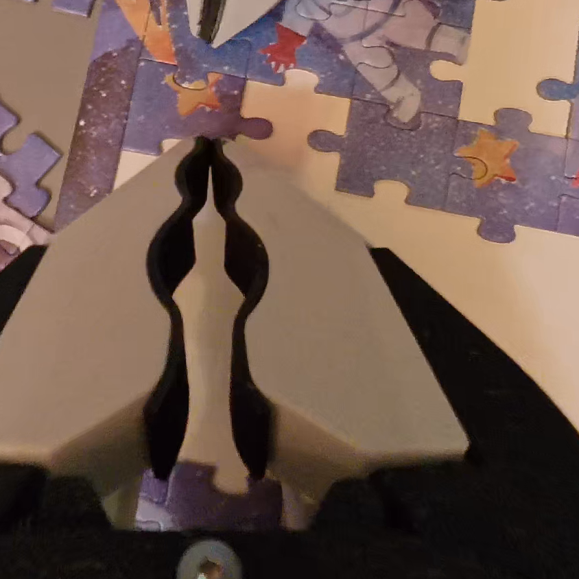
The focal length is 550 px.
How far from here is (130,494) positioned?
0.462 ft

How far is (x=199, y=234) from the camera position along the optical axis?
0.506 feet

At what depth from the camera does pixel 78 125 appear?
14.7cm

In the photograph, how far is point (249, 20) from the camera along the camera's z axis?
0.450ft

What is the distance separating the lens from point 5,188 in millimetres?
145
